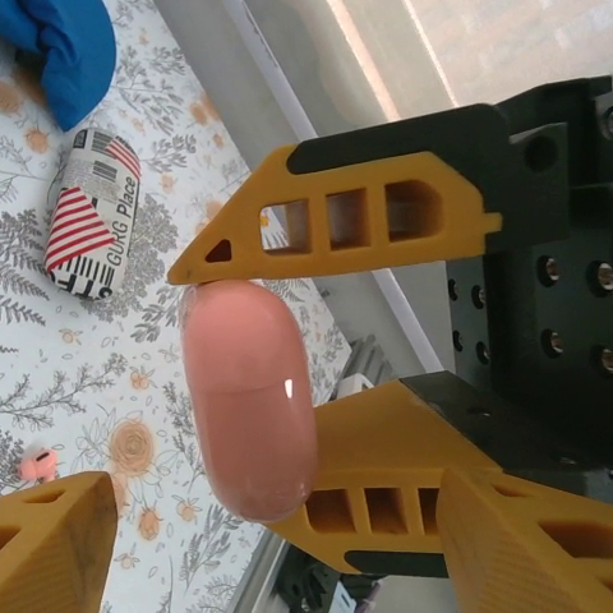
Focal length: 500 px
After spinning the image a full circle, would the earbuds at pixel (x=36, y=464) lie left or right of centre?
left
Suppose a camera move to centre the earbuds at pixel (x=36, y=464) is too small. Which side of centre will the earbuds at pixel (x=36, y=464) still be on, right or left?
left
